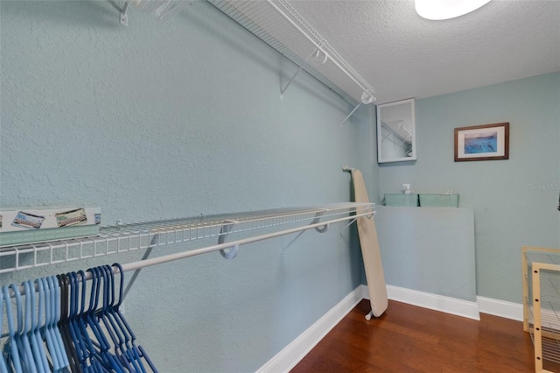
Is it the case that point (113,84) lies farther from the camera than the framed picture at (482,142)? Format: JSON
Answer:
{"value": false}
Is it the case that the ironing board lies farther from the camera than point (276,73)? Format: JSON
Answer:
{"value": true}
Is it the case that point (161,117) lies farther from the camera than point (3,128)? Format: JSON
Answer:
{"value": true}
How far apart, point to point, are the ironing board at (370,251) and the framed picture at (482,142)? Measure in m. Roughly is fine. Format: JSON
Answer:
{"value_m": 1.5}
